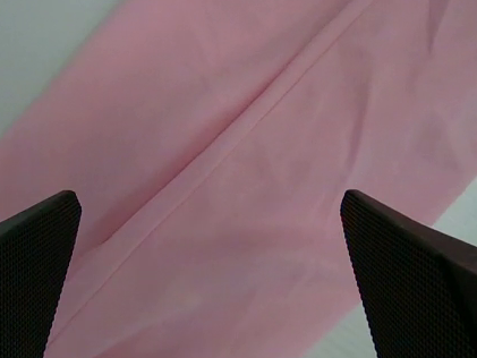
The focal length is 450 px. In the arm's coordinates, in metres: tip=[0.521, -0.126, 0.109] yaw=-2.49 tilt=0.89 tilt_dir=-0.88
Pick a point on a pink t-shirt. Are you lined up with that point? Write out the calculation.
Pink t-shirt: pixel (303, 94)
Where the gripper would land, going straight down: (217, 180)
Offset right in the image ≈ 0.044 m
Offset up in the image ≈ 0.044 m
Image right, in the arm's axes = (cos(yaw), sin(yaw)) = (cos(-2.49), sin(-2.49)) = (-0.795, -0.606)
Image up, in the arm's axes = (-sin(yaw), cos(yaw)) = (0.606, -0.795)
Move = offset right * image right + offset up * image up = 0.044 * (-0.795, -0.606) + 0.044 * (0.606, -0.795) = (-0.008, -0.062) m
Target = tip + move = (0.521, -0.126) + (-0.008, -0.062) = (0.513, -0.188) m
Length of the move = sqrt((-0.008)^2 + (-0.062)^2) = 0.063 m
Lined up (within 0.02 m)? 0.063 >= 0.02, so no
